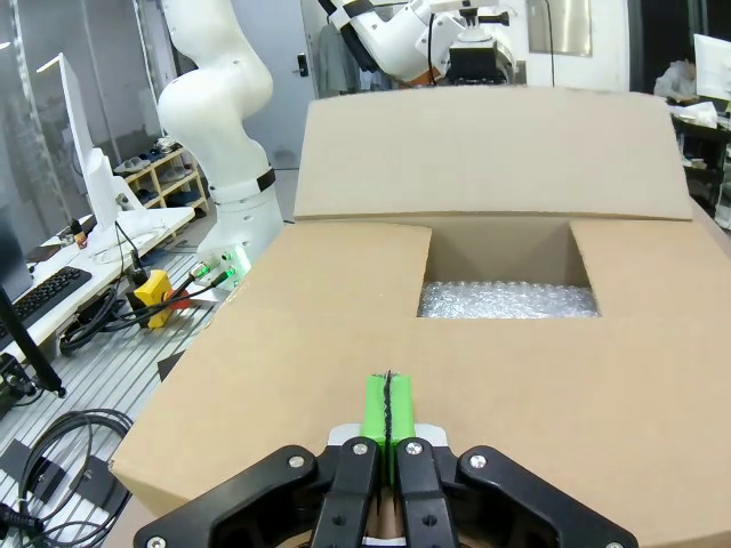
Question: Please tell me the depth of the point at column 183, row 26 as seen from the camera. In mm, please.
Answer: 474 millimetres.

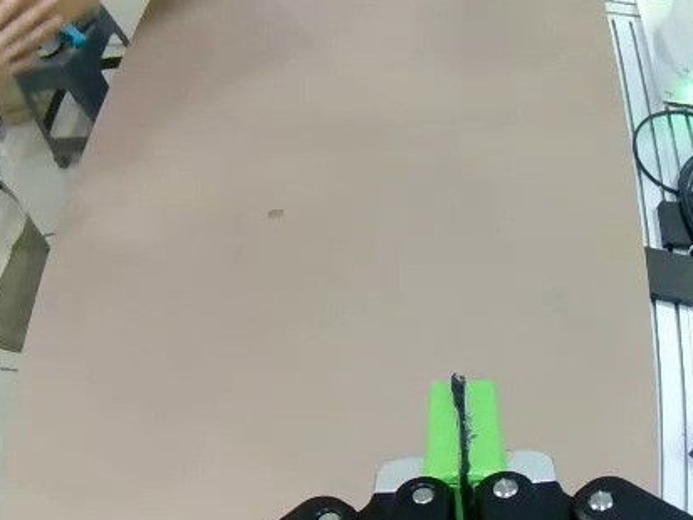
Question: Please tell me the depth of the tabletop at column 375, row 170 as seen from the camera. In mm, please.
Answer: 595 millimetres.

